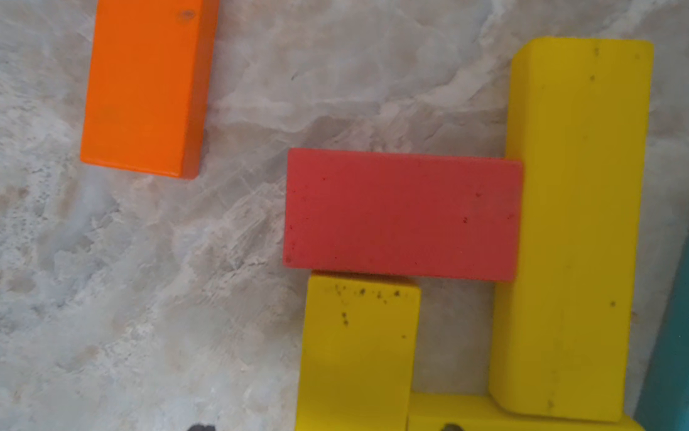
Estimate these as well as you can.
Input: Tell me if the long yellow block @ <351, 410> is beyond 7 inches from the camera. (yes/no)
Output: no
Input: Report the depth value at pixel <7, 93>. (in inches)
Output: 4.9 inches
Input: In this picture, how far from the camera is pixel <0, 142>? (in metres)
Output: 0.126 metres
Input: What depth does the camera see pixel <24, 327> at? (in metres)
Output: 0.129 metres
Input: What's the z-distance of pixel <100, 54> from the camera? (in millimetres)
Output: 111 millimetres
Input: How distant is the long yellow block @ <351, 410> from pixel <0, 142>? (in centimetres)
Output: 13.1 centimetres
